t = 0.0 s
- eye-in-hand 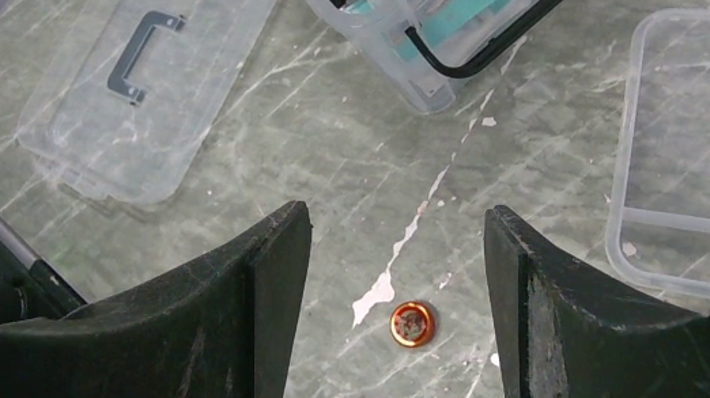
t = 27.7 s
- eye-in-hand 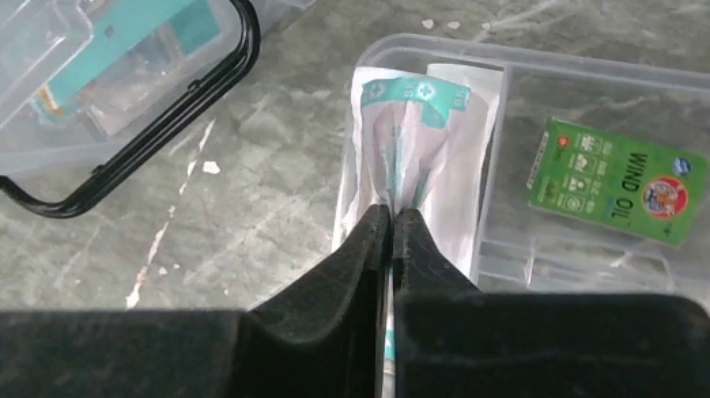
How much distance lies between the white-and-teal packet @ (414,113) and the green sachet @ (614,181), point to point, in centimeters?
7.8 centimeters
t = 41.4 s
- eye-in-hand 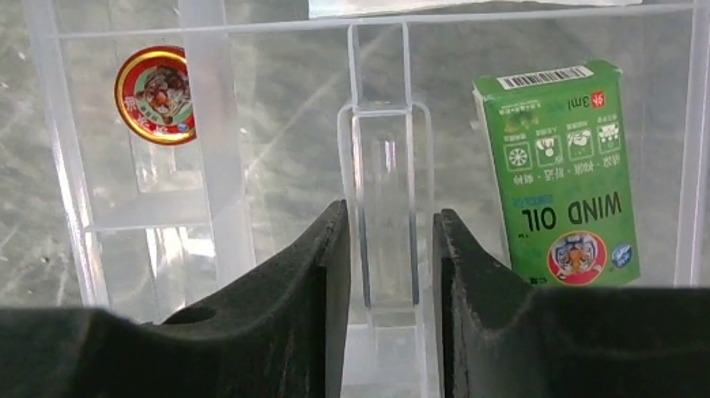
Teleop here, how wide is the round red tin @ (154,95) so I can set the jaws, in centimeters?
1.9 centimeters
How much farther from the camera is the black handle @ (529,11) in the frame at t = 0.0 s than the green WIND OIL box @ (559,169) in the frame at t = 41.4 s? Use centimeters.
14.5 centimeters
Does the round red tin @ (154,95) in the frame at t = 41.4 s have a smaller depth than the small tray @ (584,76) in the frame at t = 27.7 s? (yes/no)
yes
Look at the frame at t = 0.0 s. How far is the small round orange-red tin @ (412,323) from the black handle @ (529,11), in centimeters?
18.5 centimeters
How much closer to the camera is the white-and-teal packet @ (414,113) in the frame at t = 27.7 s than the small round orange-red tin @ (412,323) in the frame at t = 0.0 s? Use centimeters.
14.4 centimeters
